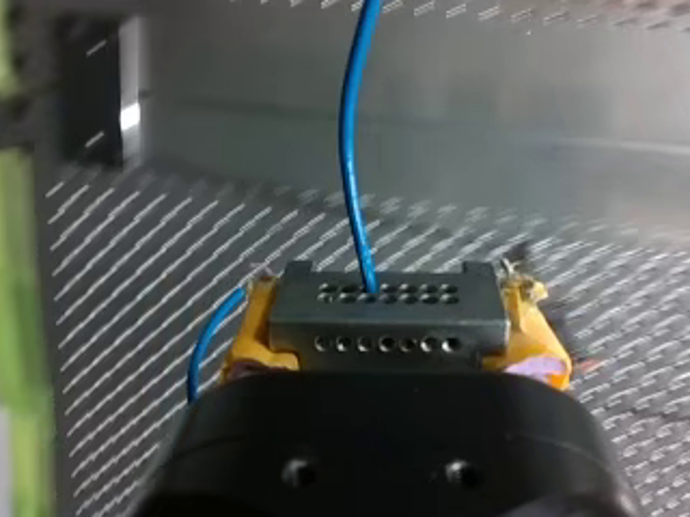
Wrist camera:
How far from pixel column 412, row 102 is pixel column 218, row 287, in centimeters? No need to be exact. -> 21 cm
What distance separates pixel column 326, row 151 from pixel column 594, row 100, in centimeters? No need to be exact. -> 19 cm
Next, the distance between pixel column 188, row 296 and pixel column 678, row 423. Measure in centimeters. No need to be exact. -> 39 cm
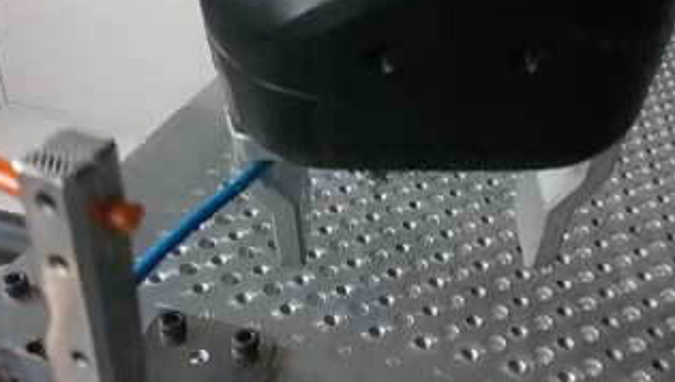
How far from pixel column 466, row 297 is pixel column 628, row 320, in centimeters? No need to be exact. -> 8 cm
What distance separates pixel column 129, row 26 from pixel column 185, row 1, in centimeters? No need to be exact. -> 17 cm
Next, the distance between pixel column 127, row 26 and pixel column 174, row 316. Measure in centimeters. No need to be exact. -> 140 cm
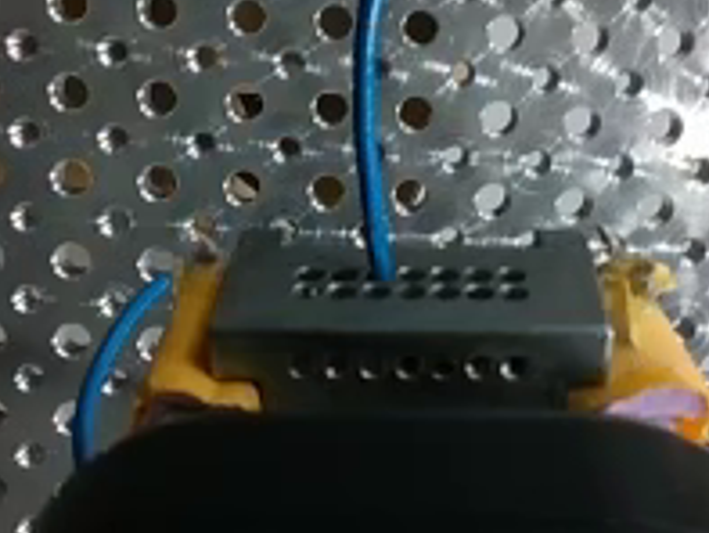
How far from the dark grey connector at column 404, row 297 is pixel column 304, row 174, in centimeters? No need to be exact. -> 14 cm
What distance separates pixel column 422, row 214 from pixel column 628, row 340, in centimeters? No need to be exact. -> 14 cm
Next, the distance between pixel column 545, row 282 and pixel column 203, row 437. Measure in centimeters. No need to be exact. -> 5 cm
